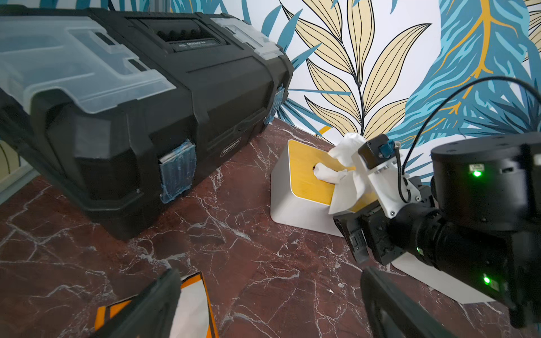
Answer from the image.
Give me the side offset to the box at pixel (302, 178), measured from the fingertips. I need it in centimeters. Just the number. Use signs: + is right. 5.5
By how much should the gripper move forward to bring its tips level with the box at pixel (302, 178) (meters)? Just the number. 0.219
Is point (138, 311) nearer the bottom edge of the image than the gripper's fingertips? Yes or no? yes
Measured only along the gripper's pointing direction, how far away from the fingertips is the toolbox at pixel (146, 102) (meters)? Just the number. 0.118
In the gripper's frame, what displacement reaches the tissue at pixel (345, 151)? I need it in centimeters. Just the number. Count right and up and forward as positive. (12.1, -2.6, 21.8)
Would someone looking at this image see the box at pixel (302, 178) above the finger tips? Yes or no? yes
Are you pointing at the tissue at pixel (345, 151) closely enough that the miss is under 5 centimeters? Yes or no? no
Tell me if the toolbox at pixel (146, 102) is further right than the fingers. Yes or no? no
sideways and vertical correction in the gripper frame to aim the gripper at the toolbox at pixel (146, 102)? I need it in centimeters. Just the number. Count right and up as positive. (-11.3, 6.0)
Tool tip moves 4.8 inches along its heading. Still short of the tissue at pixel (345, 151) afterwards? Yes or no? yes
